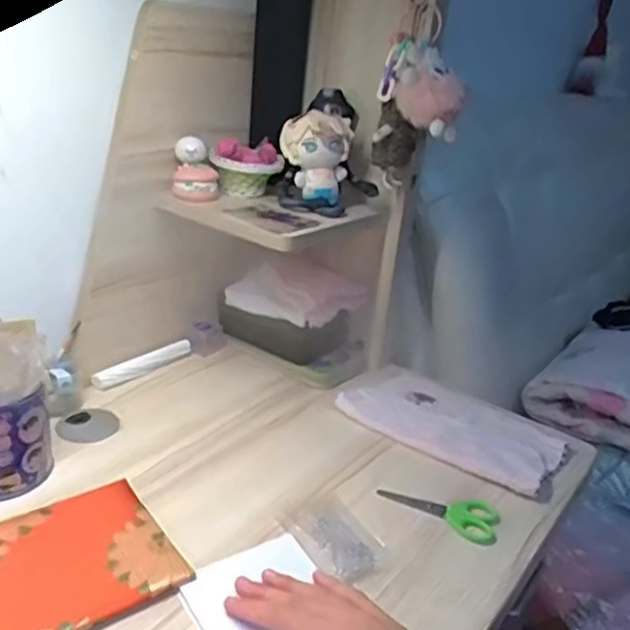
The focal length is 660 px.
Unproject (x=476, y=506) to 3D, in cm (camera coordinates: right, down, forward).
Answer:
(14.7, 17.4, 59.5)

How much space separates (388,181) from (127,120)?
0.938ft

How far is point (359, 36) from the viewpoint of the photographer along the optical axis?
73.7 centimetres

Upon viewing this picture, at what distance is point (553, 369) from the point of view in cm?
120.2

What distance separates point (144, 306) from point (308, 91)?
32.4 centimetres

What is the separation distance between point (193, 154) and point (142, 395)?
0.888 feet

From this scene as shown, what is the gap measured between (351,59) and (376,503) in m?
0.49

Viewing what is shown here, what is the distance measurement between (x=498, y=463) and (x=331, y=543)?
222 millimetres

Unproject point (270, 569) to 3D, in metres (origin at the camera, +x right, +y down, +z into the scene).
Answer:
(-0.033, 0.190, 0.491)

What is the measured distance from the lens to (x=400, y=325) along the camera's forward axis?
93.4 centimetres

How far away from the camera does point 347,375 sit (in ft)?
2.67

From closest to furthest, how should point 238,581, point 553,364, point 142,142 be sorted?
point 238,581 < point 142,142 < point 553,364

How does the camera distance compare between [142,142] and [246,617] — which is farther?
[142,142]

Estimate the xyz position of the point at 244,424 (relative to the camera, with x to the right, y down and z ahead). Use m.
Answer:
(-0.076, 0.117, 0.705)

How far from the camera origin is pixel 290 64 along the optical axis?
2.492 feet

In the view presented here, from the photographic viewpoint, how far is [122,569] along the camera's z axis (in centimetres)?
48.0

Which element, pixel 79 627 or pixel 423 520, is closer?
pixel 79 627

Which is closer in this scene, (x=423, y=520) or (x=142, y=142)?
(x=423, y=520)

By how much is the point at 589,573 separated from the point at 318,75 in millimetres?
705

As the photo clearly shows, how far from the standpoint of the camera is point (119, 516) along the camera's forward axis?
53.1 cm

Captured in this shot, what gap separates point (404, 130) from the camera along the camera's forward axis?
693 millimetres

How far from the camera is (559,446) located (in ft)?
2.32

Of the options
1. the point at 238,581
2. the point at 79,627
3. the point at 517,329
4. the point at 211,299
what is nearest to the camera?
the point at 79,627
